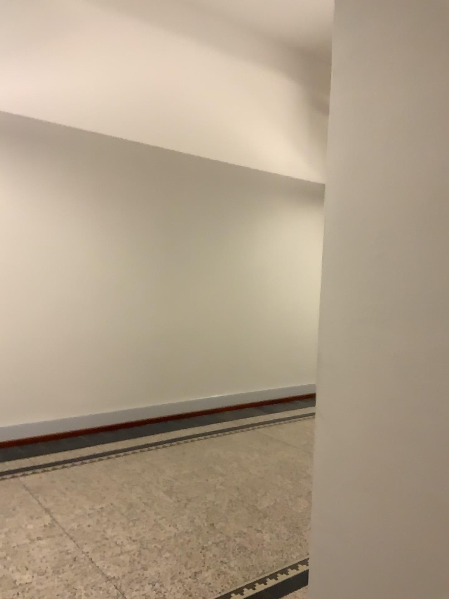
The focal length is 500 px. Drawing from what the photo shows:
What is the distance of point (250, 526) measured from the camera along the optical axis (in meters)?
3.19

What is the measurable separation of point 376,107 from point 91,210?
374cm

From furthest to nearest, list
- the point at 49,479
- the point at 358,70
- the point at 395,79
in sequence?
the point at 49,479, the point at 358,70, the point at 395,79

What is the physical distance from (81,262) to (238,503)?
2.71 meters

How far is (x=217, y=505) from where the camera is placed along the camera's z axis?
3.46 m

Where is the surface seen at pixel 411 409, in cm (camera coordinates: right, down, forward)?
(60, 37, 160)

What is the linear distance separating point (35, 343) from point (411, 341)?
3890mm

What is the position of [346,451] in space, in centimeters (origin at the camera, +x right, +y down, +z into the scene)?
(44, 57, 181)

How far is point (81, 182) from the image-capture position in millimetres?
4922

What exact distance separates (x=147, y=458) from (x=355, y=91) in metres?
3.45

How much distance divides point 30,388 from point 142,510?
192 cm

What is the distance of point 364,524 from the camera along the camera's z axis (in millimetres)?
1742

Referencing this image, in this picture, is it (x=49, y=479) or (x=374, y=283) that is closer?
(x=374, y=283)

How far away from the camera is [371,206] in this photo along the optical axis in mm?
1749

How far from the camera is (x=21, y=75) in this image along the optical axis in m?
4.49

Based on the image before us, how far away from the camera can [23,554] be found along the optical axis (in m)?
2.78

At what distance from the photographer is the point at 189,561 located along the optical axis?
278 centimetres

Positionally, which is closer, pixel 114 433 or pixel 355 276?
pixel 355 276

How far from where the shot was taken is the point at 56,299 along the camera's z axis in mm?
4785

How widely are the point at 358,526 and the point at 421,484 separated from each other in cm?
33

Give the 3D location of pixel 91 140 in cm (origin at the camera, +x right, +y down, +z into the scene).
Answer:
(-131, -151, 498)

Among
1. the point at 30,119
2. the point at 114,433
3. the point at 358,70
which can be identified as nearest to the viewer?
the point at 358,70

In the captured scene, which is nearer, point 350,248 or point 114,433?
point 350,248
